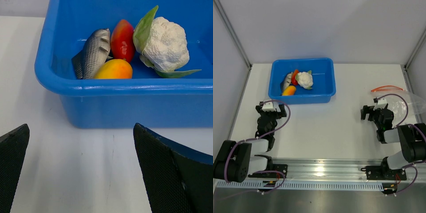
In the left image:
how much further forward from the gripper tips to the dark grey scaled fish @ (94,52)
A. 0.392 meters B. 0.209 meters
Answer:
B
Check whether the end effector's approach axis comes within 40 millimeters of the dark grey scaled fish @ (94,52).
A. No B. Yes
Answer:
A
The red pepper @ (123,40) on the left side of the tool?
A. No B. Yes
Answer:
A
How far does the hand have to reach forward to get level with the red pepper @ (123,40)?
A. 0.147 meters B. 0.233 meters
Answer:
B
